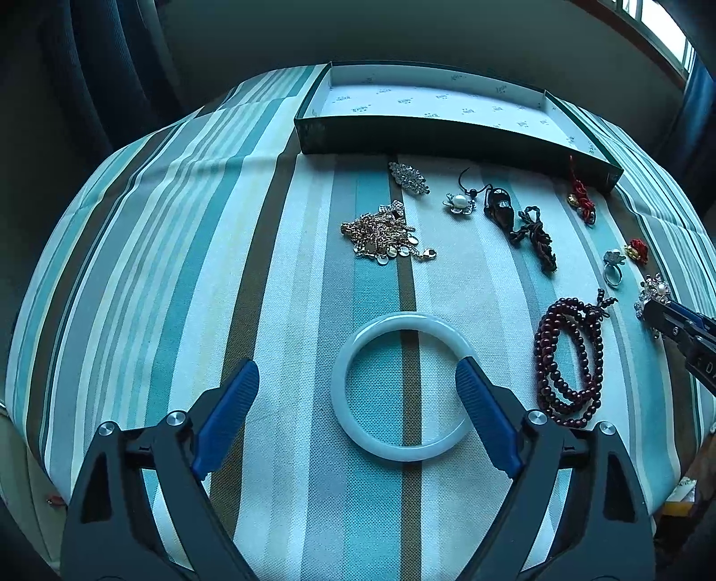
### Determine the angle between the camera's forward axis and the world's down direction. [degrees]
29

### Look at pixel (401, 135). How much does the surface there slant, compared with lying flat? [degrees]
87

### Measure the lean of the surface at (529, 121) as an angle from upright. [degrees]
89

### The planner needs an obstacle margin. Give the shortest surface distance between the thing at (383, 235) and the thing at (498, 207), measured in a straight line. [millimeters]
50

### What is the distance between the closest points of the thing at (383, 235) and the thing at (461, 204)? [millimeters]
28

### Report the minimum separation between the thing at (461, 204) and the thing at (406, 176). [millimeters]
12

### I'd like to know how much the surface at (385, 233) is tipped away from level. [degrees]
10

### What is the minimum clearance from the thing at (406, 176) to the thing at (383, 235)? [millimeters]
17

